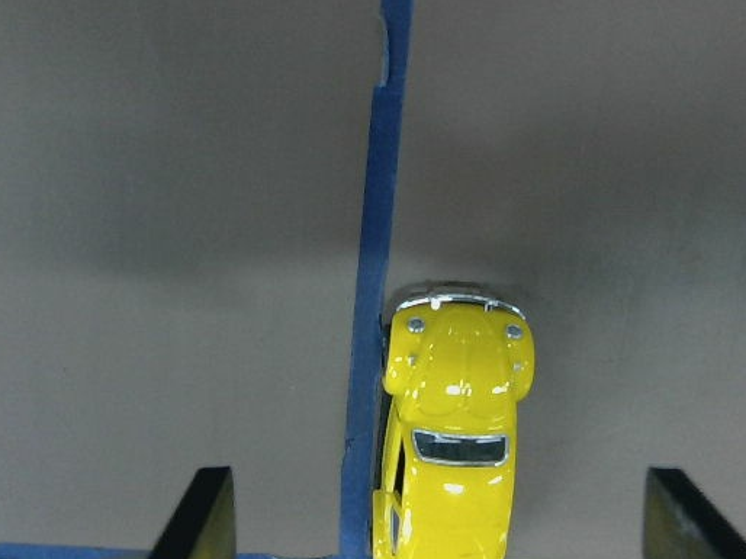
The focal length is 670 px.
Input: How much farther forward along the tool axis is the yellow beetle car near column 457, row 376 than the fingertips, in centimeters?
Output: about 5.0 cm
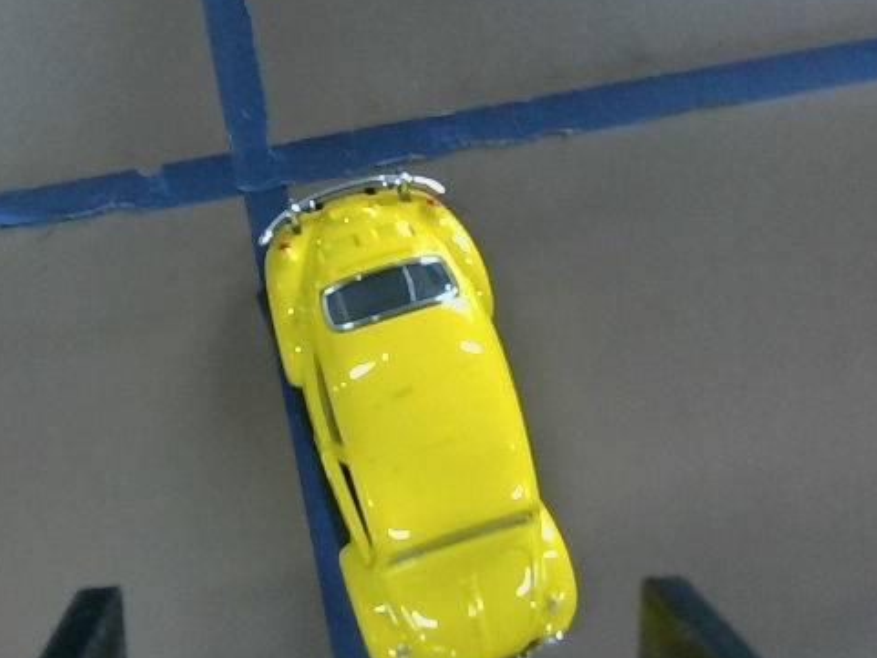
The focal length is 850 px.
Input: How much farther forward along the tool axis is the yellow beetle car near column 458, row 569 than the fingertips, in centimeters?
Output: about 0.7 cm
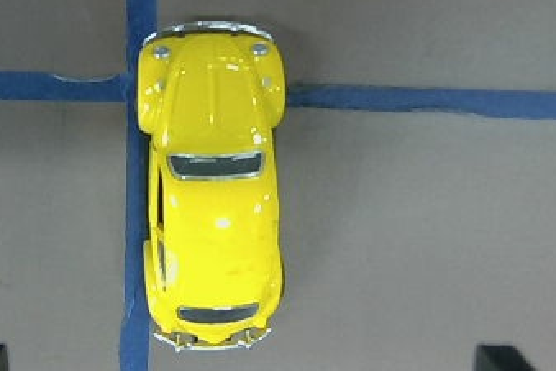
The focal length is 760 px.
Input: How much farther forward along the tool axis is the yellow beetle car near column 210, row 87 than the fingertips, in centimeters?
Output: about 8.0 cm
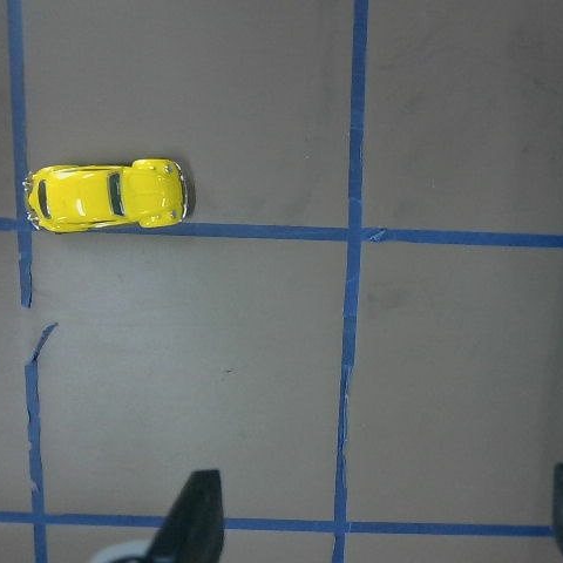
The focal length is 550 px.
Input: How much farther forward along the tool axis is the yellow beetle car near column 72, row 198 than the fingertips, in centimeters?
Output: about 21.7 cm
